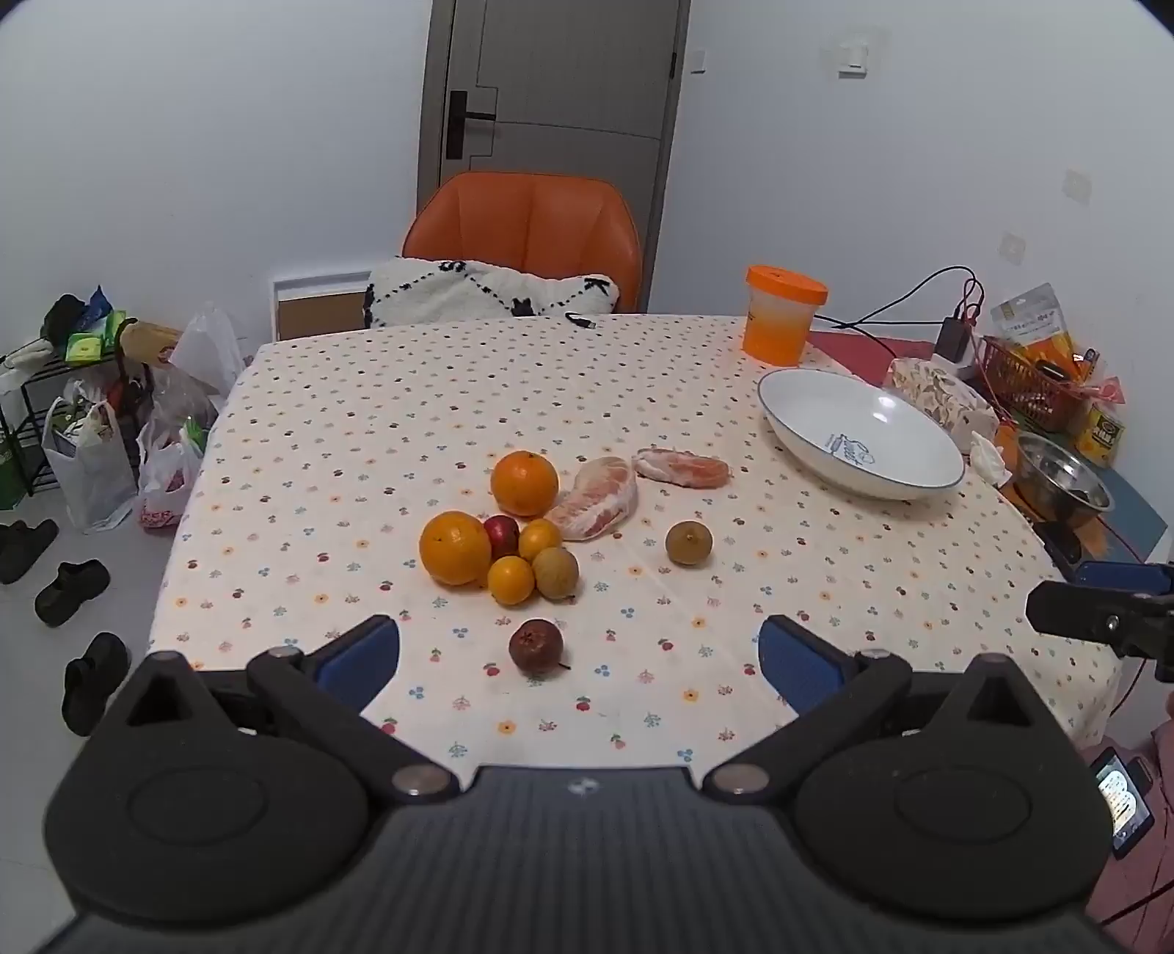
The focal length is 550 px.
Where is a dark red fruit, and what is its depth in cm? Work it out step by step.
Pixel: (537, 646)
Endpoints: (529, 620), (543, 678)
Size in pixels = sqrt((543 - 529)^2 + (678 - 620)^2) = 60 px
Physical size ≈ 2.8 cm
Depth = focal length * physical size / size in pixels = 550 * 2.8 / 60 = 25.7 cm
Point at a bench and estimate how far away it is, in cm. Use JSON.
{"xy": [352, 410], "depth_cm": 43.0}
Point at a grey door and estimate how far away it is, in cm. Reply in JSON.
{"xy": [558, 95], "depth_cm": 144.4}
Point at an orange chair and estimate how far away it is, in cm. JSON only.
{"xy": [524, 227], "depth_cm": 102.1}
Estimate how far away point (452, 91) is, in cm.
132.5
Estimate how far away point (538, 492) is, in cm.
33.0
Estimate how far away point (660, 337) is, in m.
0.647
